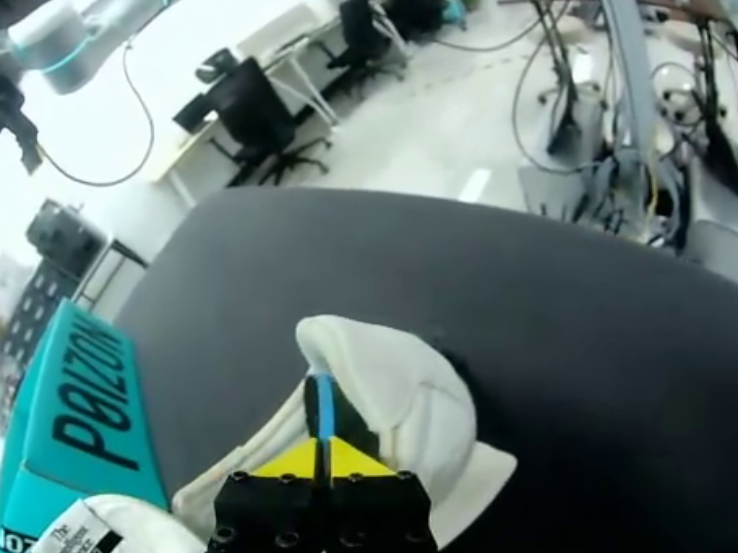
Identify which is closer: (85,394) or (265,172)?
(85,394)

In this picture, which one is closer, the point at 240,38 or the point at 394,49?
the point at 240,38

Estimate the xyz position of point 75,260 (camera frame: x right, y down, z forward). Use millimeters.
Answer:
(-2085, -183, 1797)

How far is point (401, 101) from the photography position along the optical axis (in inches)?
95.32

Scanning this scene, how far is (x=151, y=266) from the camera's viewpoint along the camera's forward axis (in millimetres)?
704

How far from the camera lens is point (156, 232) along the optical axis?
8.247ft

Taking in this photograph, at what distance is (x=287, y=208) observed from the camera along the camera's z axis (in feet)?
1.516

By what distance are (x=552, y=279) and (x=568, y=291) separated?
0.014 metres

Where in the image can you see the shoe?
(414, 401)

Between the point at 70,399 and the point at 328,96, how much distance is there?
11.869 feet

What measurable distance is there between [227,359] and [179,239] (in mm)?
483

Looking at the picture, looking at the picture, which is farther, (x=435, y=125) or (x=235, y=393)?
(x=435, y=125)

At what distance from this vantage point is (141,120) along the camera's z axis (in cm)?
218.1

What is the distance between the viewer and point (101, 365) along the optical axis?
0.359 metres

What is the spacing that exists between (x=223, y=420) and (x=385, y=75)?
3.497 meters

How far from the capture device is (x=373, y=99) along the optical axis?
8.909 feet

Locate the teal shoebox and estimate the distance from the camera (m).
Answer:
(73, 417), 0.232 m

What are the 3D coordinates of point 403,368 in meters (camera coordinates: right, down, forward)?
(0.014, 0.037, 0.133)

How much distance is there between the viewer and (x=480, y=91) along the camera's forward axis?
1980 millimetres
